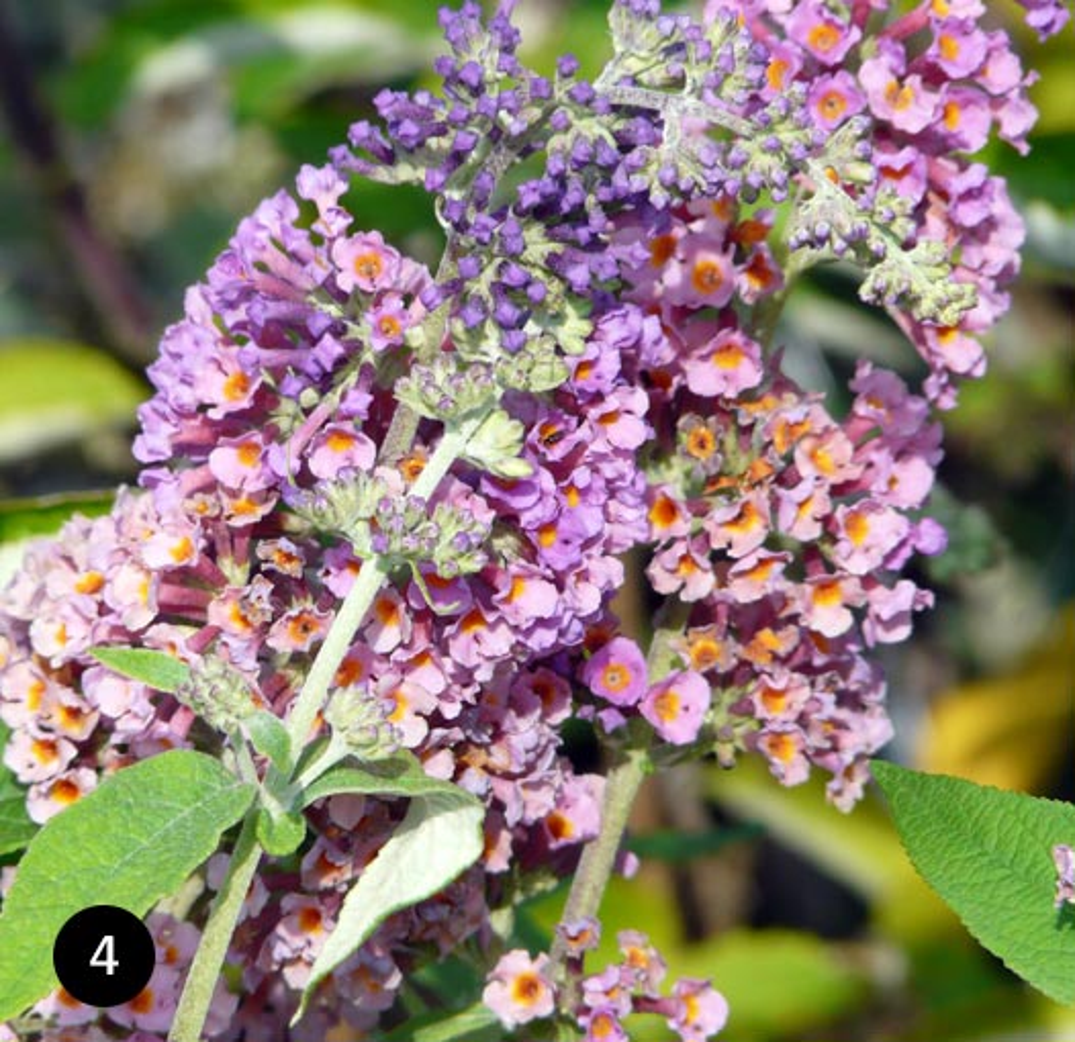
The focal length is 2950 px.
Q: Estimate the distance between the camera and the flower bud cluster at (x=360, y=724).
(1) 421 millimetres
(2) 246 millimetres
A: 1
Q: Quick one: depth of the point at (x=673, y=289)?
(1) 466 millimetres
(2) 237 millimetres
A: 1
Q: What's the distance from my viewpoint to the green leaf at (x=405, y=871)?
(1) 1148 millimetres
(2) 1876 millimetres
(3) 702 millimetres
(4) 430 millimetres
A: 4
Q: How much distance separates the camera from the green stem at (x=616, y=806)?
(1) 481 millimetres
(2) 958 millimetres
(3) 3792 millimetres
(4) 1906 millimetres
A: 1
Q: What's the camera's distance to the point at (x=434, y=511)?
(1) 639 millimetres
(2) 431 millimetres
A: 2
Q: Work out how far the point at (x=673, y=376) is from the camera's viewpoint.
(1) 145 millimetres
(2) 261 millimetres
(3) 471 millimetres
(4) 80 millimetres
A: 3
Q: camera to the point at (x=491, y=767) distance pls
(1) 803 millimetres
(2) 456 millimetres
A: 2
